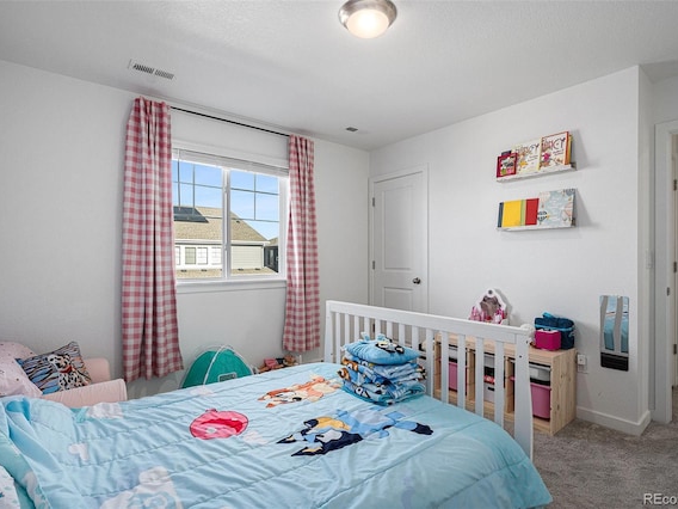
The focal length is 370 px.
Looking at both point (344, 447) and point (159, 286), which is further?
point (159, 286)

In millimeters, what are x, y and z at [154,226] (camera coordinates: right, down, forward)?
(-1436, -218, 2881)

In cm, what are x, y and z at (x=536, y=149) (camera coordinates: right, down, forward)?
(160, -84, 299)

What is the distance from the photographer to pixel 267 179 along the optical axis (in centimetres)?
378

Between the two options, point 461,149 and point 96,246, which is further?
point 461,149

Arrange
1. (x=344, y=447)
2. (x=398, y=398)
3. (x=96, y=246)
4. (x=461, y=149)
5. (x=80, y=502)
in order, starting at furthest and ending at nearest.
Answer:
1. (x=461, y=149)
2. (x=96, y=246)
3. (x=398, y=398)
4. (x=344, y=447)
5. (x=80, y=502)

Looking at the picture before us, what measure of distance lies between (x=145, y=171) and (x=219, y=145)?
73cm

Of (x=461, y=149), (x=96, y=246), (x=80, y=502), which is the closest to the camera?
(x=80, y=502)

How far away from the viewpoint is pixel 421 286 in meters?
3.90

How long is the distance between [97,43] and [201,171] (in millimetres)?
1240

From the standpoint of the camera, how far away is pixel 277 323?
3691 mm

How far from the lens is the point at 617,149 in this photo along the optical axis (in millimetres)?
2612

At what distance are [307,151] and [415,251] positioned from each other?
1559 millimetres

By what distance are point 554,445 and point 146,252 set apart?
317cm

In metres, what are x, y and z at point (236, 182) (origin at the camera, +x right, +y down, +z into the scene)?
(-0.98, -0.69, 3.55)

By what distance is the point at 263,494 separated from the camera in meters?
1.10

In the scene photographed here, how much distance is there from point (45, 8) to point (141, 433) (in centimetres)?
218

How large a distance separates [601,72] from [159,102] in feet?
10.9

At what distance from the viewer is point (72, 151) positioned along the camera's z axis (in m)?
2.67

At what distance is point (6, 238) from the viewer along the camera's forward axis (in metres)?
2.43

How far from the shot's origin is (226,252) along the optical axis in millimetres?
3451

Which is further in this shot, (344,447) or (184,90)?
(184,90)

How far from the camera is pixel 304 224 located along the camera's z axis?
149 inches
